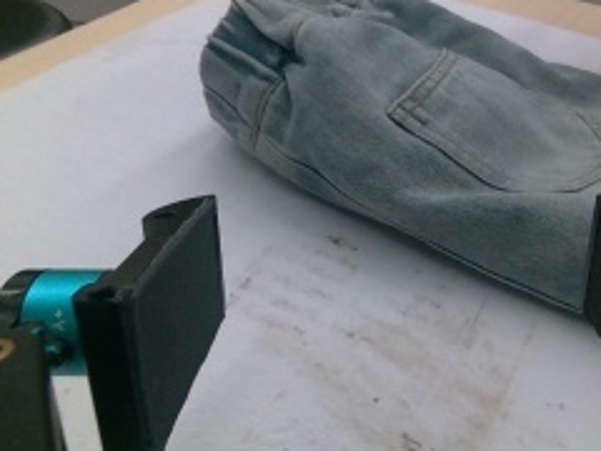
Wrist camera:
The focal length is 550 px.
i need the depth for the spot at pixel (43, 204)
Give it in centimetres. 29.9cm
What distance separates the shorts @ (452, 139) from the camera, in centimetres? 24.4cm
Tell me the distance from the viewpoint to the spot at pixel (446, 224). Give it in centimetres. 23.4cm
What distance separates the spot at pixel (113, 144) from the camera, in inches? 13.2in
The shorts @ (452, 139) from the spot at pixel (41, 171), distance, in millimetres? 226mm
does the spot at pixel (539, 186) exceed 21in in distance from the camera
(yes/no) No
